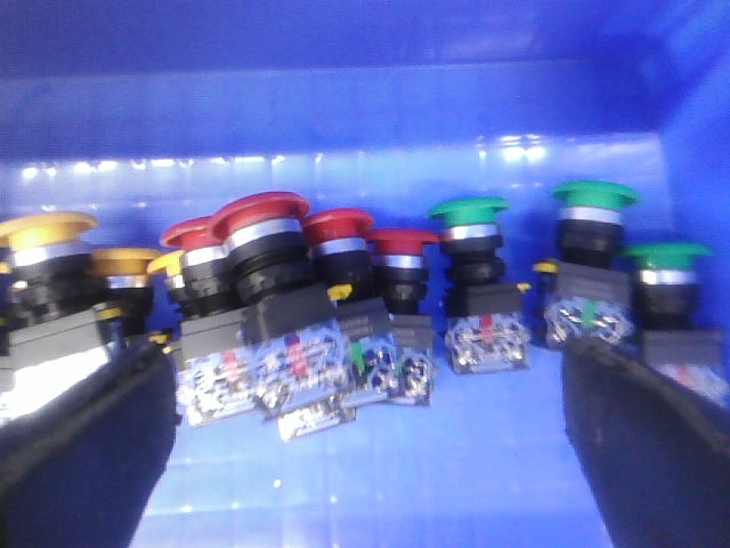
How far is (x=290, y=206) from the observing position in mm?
207

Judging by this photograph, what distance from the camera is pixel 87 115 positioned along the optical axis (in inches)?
11.20

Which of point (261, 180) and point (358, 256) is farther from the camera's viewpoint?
point (261, 180)

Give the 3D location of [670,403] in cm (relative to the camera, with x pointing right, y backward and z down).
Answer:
(4.1, -7.6, 2.1)

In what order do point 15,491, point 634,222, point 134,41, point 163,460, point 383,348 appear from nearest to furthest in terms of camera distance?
point 15,491 → point 163,460 → point 383,348 → point 134,41 → point 634,222

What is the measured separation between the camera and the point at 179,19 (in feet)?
0.799

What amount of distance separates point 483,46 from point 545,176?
0.236 ft

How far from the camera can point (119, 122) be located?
28.5 centimetres

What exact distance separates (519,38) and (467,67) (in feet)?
0.102

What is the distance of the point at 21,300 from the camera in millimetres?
214

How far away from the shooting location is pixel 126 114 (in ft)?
0.936

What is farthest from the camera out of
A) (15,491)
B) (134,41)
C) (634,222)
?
(634,222)

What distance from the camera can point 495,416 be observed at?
0.266 metres

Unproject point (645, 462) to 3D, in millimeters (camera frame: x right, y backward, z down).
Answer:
(40, -81, 31)

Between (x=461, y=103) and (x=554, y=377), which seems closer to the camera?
(x=554, y=377)

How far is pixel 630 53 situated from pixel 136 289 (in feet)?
0.869

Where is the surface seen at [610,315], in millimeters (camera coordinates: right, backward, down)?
(107, -245, 29)

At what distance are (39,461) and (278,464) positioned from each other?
21.4 centimetres

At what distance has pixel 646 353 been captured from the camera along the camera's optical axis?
24.4 cm

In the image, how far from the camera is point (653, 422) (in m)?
0.079

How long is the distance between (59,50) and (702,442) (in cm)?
29.1

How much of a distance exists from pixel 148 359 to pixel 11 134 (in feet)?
0.810

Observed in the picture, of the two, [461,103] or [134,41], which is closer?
[134,41]
